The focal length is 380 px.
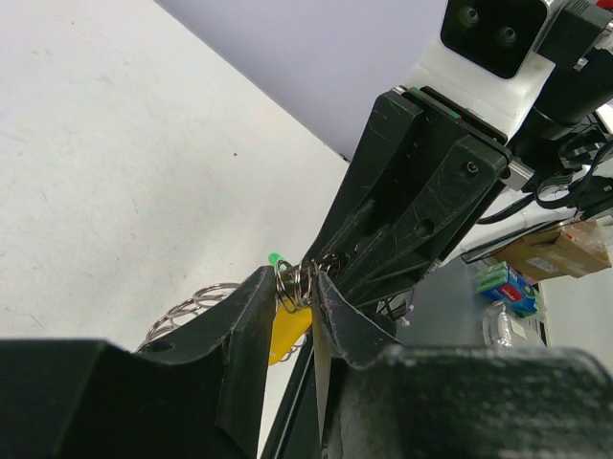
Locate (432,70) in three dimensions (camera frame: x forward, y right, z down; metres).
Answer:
(0.174, 0.059, -0.076)

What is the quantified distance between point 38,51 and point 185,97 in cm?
20.4

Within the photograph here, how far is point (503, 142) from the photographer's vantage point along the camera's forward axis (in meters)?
0.163

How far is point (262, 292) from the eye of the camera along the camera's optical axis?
4.58 inches

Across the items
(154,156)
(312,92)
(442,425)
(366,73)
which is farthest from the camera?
(312,92)

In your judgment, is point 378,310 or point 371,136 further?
point 378,310

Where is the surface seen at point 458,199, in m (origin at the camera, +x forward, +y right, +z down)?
(0.163, 0.067, -0.015)

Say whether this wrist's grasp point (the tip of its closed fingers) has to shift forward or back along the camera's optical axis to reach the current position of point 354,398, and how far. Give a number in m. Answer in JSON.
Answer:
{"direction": "back", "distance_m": 0.104}

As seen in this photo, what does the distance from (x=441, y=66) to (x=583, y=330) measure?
282.1 cm

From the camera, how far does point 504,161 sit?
15.3 centimetres

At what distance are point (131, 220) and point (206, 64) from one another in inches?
14.49

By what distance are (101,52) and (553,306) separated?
2.989 m

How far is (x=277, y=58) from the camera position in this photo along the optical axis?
0.748m

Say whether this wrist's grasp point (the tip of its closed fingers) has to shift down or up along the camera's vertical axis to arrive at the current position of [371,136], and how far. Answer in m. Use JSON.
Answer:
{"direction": "up", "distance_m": 0.064}

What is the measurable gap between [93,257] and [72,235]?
0.114ft

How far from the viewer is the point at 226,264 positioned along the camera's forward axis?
53.2 cm

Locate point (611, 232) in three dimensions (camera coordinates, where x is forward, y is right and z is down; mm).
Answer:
(1056, 872, -3)

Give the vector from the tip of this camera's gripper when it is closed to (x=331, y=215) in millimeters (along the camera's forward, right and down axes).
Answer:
(49, 19, -27)

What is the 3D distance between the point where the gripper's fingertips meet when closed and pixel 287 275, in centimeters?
1.6

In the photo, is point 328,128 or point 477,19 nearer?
point 477,19

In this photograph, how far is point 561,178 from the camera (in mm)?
246

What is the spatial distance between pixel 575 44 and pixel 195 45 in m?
0.698

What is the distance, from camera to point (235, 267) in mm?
537

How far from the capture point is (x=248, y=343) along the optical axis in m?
0.090

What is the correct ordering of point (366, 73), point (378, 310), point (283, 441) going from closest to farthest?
point (283, 441) → point (378, 310) → point (366, 73)

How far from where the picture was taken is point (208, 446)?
0.066 m
